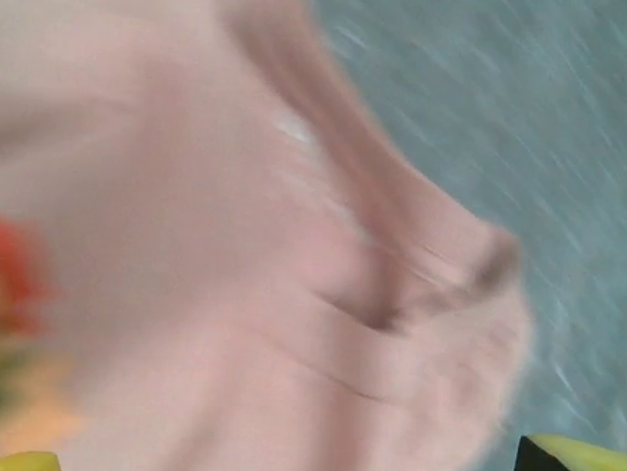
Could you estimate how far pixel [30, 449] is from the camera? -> Pixel [30, 449] lies at roughly 17 centimeters from the camera.
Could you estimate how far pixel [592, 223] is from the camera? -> Pixel [592, 223] lies at roughly 33 centimeters from the camera.
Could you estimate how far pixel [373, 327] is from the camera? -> Pixel [373, 327] lies at roughly 24 centimeters from the camera.
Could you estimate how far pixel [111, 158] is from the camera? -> Pixel [111, 158] lies at roughly 21 centimeters from the camera.
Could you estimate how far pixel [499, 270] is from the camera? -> Pixel [499, 270] lies at roughly 29 centimeters from the camera.
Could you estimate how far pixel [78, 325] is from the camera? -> Pixel [78, 325] lies at roughly 19 centimeters from the camera.
